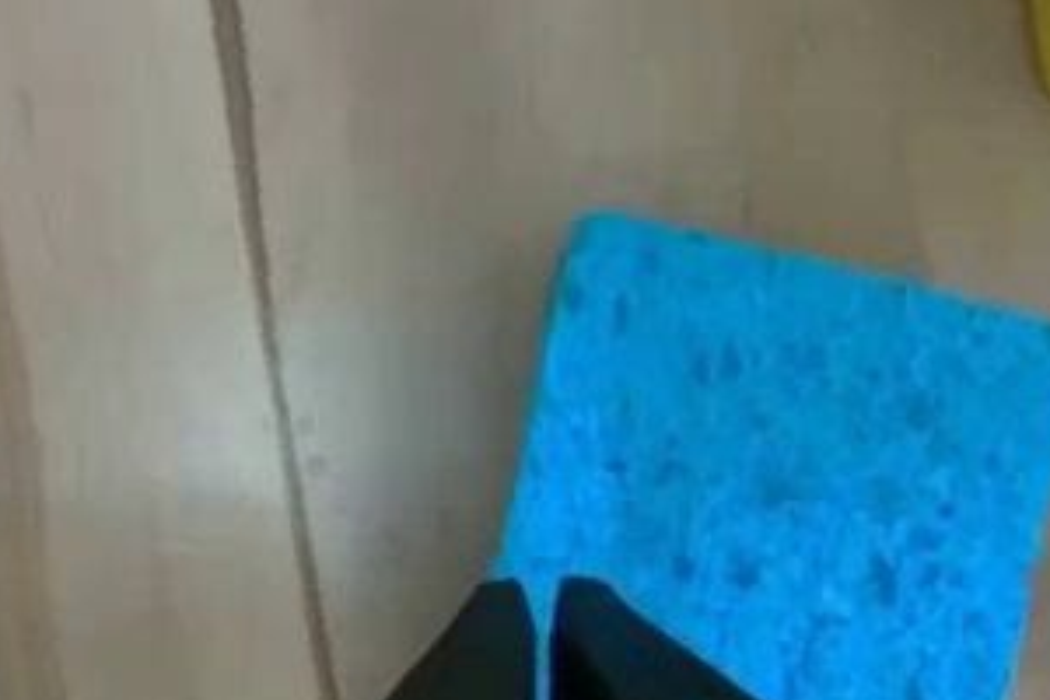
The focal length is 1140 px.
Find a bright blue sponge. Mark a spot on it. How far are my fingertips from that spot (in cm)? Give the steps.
Where the fingertips would meet: at (563, 641), depth ≈ 10.9 cm
Bright blue sponge: at (796, 428), depth ≈ 13.4 cm
Forward = object depth − fingertip depth = 13.4 − 10.9 = 2.5 cm
Right of the fingertips ≈ 3.0 cm
Down from the fingertips ≈ -2.1 cm
Straight-line distance = √(forward² + right² + down²) = √(2.5² + 3.0² + (-2.1)²) = 4.4 cm
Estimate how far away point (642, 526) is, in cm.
13.4
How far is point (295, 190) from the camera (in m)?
0.152
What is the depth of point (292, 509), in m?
0.152
